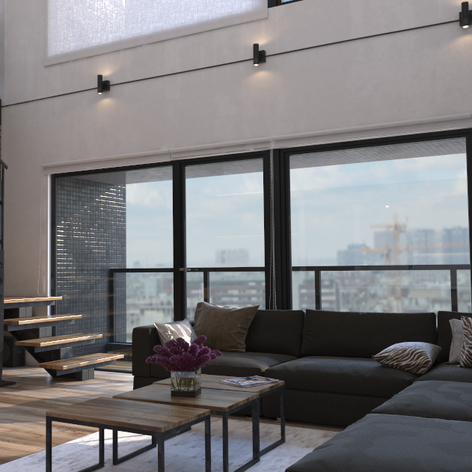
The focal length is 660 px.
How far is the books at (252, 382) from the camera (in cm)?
380.3
